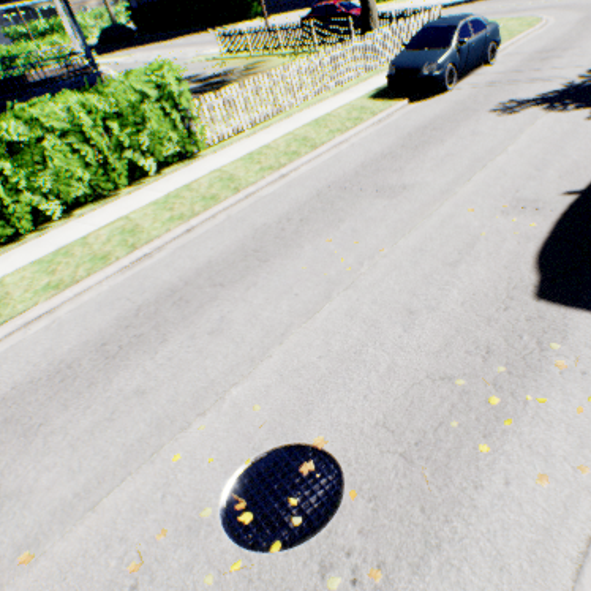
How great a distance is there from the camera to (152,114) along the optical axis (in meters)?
13.7

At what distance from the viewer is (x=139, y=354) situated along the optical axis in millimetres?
7159

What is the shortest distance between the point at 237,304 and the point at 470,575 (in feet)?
16.7

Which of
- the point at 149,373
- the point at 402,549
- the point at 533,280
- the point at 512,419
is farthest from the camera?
the point at 149,373

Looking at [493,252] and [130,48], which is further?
[130,48]

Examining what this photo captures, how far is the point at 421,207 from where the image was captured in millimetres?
8928

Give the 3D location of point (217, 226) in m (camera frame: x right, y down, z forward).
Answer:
(-1.43, -1.29, 10.42)

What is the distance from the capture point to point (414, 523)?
3919mm

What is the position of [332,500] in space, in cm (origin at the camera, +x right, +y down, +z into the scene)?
(34, 182, 434)

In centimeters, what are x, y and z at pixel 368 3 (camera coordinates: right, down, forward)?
(330, -1228, 2238)

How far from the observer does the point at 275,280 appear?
314 inches

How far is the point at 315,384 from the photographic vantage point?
570 cm

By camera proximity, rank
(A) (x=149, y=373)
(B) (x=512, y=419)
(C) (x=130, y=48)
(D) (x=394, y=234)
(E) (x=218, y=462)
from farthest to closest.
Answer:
(C) (x=130, y=48)
(D) (x=394, y=234)
(A) (x=149, y=373)
(E) (x=218, y=462)
(B) (x=512, y=419)

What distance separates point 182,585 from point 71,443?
2522 mm

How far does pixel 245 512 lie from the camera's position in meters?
4.49

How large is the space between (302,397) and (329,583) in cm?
216

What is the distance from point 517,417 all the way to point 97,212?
35.0ft

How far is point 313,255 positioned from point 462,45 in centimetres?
1065

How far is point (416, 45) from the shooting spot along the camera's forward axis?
52.0 feet

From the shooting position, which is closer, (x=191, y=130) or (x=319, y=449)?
(x=319, y=449)

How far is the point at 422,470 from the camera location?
433cm

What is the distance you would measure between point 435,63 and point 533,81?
2885 mm

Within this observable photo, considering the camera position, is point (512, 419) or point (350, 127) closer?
point (512, 419)
